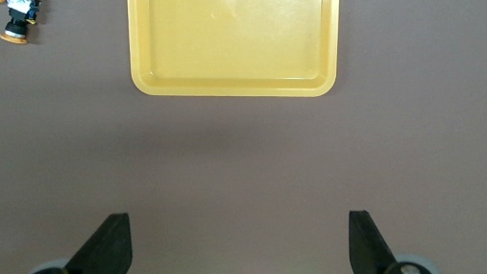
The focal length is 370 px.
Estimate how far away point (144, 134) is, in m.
0.651
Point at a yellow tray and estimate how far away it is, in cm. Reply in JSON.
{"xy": [233, 6], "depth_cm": 60.9}
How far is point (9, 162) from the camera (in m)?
0.666
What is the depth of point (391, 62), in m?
0.621
